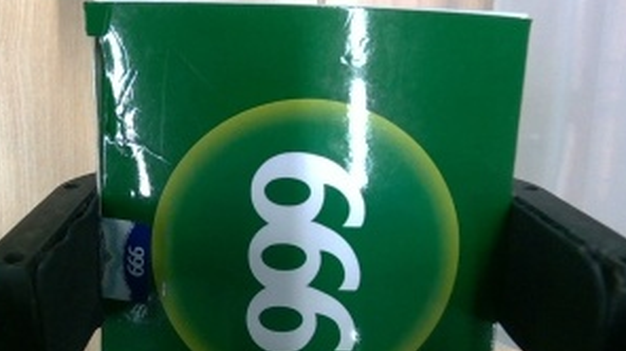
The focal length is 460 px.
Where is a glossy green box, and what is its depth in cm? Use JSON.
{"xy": [311, 220], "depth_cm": 8.0}
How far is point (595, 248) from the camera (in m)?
0.07
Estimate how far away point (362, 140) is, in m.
0.08
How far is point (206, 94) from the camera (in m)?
0.08
